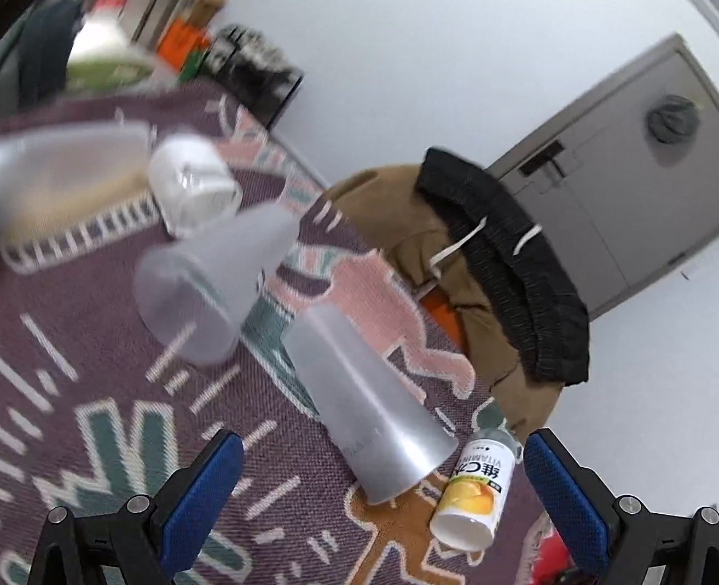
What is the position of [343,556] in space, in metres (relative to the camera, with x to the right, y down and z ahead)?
(-0.016, 0.195, 0.196)

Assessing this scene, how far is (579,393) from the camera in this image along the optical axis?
3.442 ft

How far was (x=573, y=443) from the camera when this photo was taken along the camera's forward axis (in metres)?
0.872

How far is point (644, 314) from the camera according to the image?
3.442 feet

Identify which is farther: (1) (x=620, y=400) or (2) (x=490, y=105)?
(2) (x=490, y=105)

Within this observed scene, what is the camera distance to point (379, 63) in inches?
53.44

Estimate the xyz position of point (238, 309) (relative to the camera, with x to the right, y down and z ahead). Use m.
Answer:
(-0.073, 0.009, 0.195)

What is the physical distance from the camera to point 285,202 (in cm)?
36.5

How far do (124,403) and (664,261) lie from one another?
5.982 ft

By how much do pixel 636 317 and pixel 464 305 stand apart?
1131mm

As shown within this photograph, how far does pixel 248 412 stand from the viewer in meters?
0.227

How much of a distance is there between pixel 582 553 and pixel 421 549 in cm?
24.6

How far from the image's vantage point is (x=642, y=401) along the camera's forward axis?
74.8cm

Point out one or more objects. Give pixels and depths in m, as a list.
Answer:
- small orange-label bottle [472,492]: 0.246 m

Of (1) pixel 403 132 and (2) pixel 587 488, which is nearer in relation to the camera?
(2) pixel 587 488

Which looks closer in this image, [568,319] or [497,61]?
[568,319]

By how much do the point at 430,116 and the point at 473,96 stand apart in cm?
22.3

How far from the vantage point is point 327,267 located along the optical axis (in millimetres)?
365
